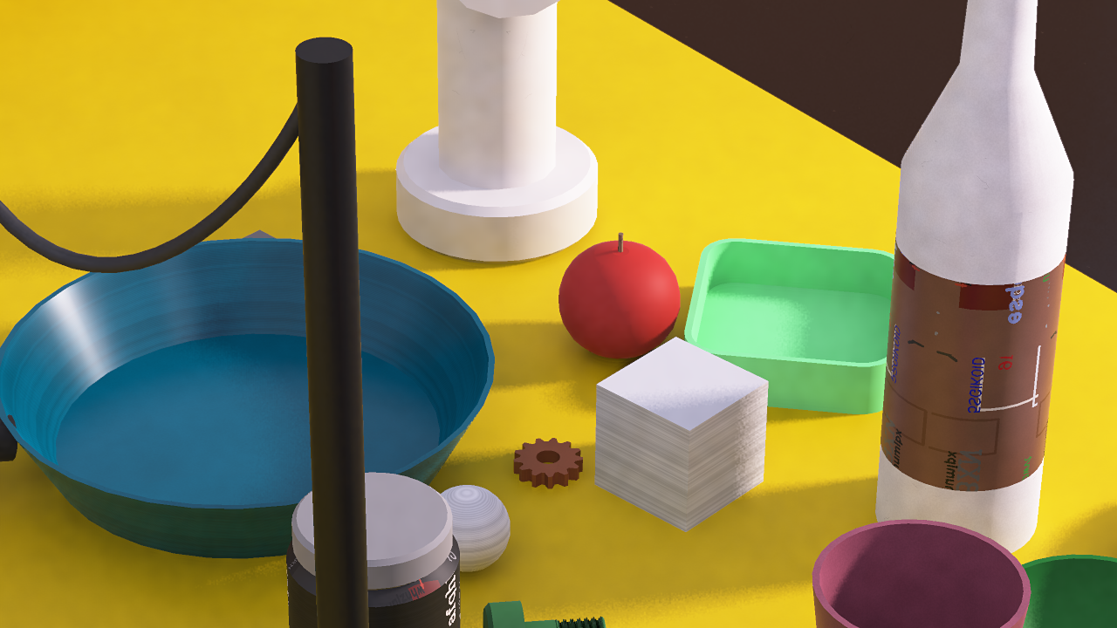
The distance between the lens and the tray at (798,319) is 1.66 m.
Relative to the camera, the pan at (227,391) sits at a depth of 1.59 m.
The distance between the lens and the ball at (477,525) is 1.45 m.
